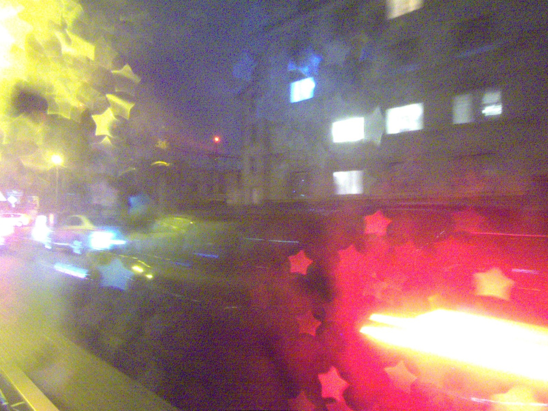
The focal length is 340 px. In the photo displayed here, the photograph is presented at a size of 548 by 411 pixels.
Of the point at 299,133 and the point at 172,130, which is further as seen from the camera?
the point at 299,133

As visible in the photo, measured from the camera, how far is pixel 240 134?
118 feet

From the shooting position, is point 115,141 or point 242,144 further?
point 242,144

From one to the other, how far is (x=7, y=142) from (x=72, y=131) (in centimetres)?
507

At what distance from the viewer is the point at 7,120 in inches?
837

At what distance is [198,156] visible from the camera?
54.4ft

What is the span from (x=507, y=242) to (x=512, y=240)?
0.04 meters

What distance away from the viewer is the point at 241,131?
35405 mm

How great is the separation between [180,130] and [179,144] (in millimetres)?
688

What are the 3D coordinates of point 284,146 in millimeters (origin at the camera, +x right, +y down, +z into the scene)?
(612, -3737, 22296)

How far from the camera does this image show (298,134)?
2239 centimetres

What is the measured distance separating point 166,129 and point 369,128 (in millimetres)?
10748

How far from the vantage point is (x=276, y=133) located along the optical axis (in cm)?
2271

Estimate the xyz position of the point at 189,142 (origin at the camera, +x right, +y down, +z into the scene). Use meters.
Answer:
(-4.39, -3.15, 17.44)

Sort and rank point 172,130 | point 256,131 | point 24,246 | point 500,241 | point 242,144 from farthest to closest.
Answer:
1. point 242,144
2. point 256,131
3. point 172,130
4. point 24,246
5. point 500,241

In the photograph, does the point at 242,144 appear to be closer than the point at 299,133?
No

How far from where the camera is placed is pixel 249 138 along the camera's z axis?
111 ft

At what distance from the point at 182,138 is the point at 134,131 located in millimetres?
10089

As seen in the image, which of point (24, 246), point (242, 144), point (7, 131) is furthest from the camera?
point (242, 144)

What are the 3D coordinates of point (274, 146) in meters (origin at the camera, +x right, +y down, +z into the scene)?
(-0.01, -3.81, 22.85)

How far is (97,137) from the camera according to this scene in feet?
84.9

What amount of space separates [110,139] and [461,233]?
25.7 meters

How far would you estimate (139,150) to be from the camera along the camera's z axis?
16.7m
